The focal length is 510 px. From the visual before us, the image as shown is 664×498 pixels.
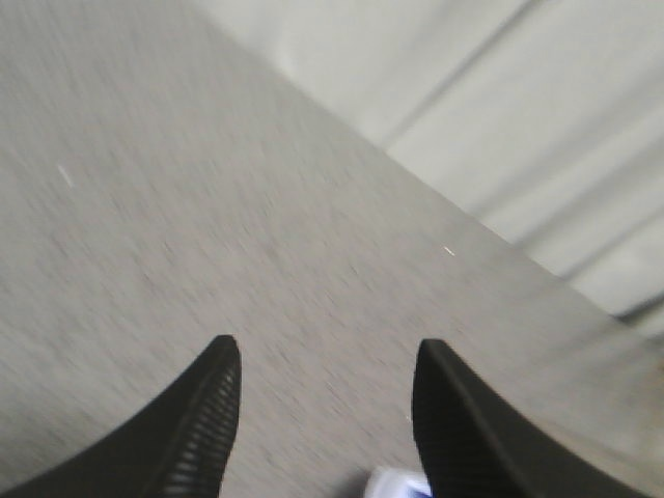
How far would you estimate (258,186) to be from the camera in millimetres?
360

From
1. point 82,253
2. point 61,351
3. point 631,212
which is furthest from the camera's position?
point 631,212

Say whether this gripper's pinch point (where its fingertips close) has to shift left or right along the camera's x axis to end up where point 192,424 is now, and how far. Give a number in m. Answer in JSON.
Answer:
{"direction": "left", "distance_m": 0.020}

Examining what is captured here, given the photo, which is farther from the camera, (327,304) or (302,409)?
(327,304)

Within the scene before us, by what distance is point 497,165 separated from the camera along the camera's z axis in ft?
1.970

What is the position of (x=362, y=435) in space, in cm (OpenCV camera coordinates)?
(1.7, 11.8, 29.3)

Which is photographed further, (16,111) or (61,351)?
(16,111)

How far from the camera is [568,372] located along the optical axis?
0.568 metres

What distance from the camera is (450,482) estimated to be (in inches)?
3.57

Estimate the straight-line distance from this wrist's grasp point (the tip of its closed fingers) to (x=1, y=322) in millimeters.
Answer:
147

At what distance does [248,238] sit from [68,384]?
0.142 metres

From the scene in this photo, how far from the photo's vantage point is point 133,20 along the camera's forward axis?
14.15 inches

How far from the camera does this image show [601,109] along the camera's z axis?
56.0cm

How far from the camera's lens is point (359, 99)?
1.671 feet

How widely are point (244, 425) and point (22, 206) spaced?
14.0 cm

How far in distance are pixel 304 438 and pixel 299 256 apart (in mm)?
122

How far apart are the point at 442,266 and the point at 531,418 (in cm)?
15.3

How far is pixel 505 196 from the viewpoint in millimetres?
636

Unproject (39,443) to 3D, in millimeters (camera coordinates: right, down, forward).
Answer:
(-103, 76, 182)

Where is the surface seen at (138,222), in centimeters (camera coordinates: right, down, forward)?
(-10.1, -0.3, 26.6)

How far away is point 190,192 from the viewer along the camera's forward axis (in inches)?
12.09

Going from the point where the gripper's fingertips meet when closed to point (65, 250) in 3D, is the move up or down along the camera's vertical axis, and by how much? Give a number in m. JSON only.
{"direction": "up", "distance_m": 0.023}

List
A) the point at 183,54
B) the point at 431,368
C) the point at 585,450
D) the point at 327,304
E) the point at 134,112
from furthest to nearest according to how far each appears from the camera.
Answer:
the point at 585,450
the point at 183,54
the point at 327,304
the point at 134,112
the point at 431,368

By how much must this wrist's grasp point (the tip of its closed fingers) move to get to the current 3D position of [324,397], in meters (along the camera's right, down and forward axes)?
(-0.004, 0.063, 0.173)

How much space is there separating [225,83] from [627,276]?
2.221ft

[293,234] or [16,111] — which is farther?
[293,234]
